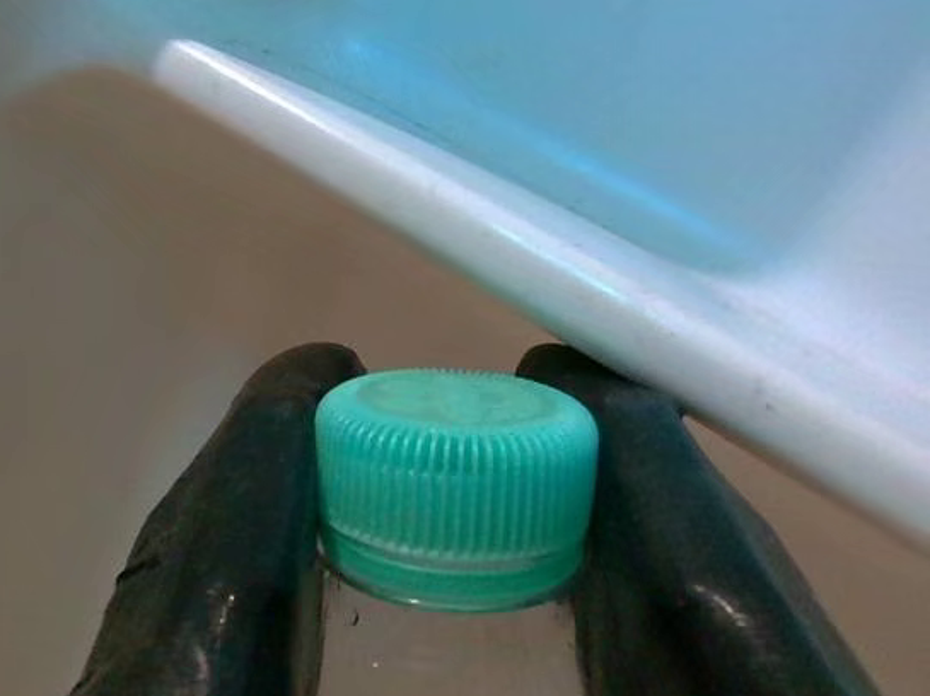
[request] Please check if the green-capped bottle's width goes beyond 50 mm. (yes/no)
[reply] No.
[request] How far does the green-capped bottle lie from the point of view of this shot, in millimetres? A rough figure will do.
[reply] 62 mm.
